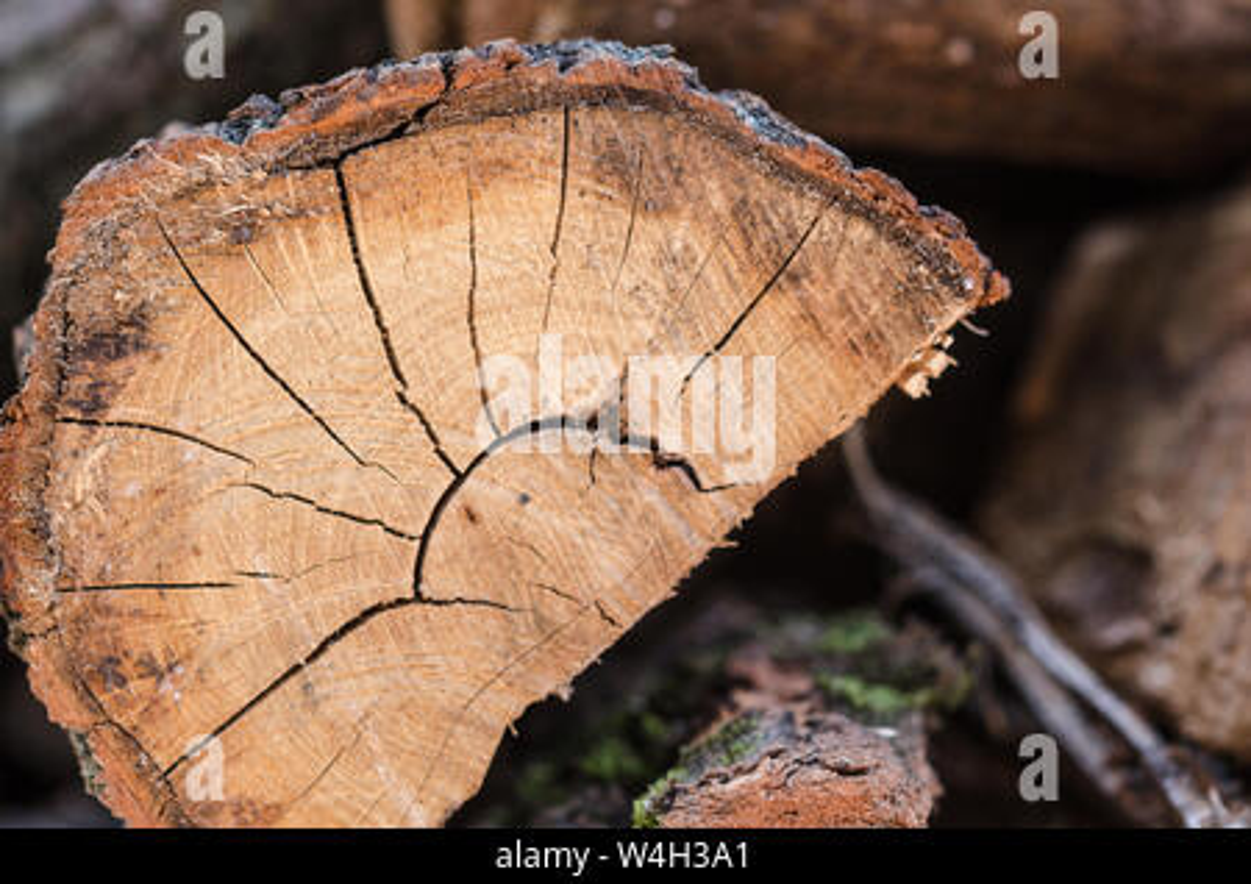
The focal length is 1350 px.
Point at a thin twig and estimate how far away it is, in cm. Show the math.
Position in the image: (1018, 629)
Opposite edges: (843, 443), (1213, 824)
Apparent size = sqrt((1213 - 843)^2 + (824 - 443)^2) = 531 px
True size: about 15.2 cm
Distance from the camera = focal length * true size / apparent size = 1350 * 15.2 / 531 = 38.6 cm
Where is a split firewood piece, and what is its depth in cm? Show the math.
Position in the image: (815, 732)
Opposite edges: (635, 818), (963, 665)
Apparent size = sqrt((963 - 635)^2 + (818 - 665)^2) = 362 px
True size: about 7.7 cm
Distance from the camera = focal length * true size / apparent size = 1350 * 7.7 / 362 = 28.7 cm
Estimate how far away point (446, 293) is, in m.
0.251
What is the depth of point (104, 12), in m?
0.369
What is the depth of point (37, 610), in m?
0.254
